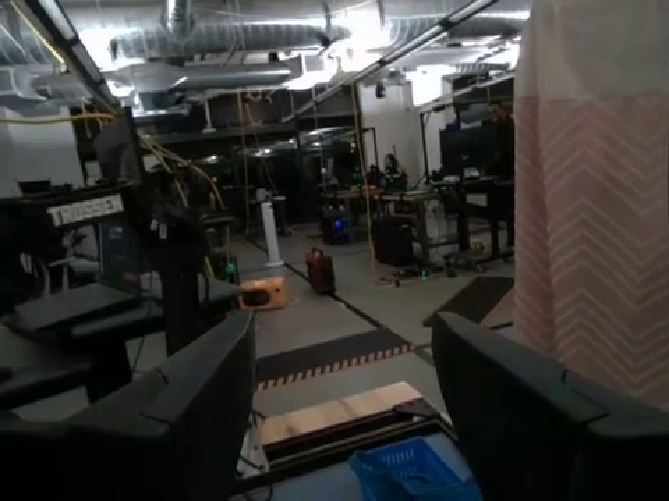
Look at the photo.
what is distance of point (31, 380) to the camera
Measure in cm. Just the number.
Answer: 96.0
Camera-to-point (396, 411) range (cm)? Just the number.
Answer: 79.5
What's the distance from my viewpoint to point (382, 465) (cm)? Just the number.
Answer: 60.9
How far does point (377, 57) lie from the point of view of this shot (cm)? Just the number.
Answer: 516.5
